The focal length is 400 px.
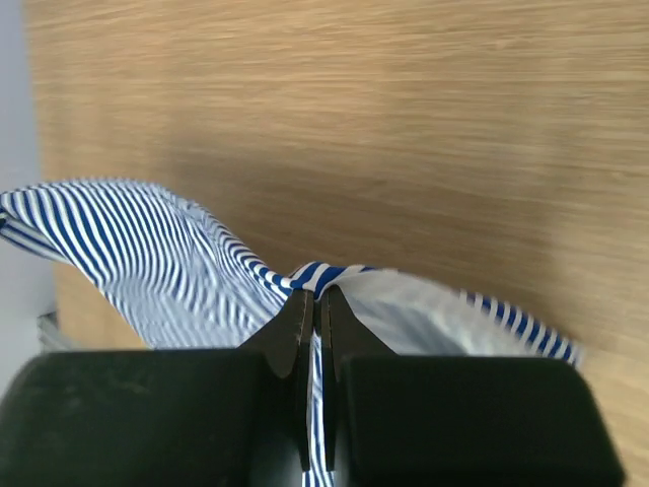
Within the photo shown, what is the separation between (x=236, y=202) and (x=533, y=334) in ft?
0.878

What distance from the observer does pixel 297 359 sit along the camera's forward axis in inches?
2.96

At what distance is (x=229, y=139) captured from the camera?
36.6 cm

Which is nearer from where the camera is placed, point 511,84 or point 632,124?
point 632,124

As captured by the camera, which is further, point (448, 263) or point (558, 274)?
point (448, 263)

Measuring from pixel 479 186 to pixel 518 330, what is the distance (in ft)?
0.297

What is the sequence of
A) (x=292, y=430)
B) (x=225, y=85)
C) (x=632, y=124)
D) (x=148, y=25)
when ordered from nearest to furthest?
(x=292, y=430), (x=632, y=124), (x=225, y=85), (x=148, y=25)

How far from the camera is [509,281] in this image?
24.8 cm

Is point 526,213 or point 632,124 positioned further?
point 526,213

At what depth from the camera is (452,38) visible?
240 mm

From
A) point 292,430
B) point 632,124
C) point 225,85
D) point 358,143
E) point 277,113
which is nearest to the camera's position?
point 292,430

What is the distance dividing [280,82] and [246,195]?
104 millimetres

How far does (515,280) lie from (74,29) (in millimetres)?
567

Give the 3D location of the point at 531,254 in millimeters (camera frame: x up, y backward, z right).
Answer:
(-7, -238, 124)

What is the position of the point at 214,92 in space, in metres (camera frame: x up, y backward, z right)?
(0.139, -0.366, -0.103)

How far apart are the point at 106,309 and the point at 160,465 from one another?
62.6 cm

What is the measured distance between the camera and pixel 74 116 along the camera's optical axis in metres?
0.523

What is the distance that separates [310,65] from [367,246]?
0.472 ft

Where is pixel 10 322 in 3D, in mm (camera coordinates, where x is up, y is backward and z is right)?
(-142, -706, -567)

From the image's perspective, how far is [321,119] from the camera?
0.305 meters

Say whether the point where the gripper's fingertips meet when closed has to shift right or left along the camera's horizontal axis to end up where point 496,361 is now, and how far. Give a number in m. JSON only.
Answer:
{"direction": "right", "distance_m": 0.018}

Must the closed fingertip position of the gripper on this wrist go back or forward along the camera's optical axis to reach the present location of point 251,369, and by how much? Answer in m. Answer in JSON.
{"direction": "back", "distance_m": 0.111}

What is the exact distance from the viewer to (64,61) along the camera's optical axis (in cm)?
51.3

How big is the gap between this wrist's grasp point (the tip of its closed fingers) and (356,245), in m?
0.162

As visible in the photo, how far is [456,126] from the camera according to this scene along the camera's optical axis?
0.249 m

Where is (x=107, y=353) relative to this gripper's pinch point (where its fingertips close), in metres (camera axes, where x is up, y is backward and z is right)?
(0.008, 0.114, -0.017)

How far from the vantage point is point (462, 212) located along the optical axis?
25.7 cm
